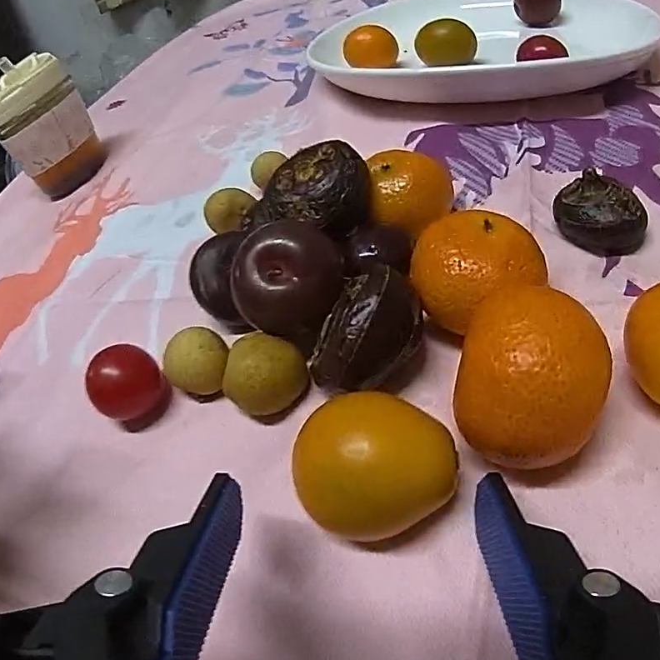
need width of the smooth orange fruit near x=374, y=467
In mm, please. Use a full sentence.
The real-world width of the smooth orange fruit near x=374, y=467 is close to 39 mm.
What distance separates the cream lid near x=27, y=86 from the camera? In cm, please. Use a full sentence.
Along the camera's viewing axis, the cream lid near x=27, y=86 is 30.1 cm out.
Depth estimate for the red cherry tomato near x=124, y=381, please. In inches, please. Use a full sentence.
From the lens, the red cherry tomato near x=124, y=381 is about 6.6 in away.
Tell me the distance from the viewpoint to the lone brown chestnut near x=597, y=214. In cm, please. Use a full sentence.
The lone brown chestnut near x=597, y=214 sits 16.7 cm from the camera.
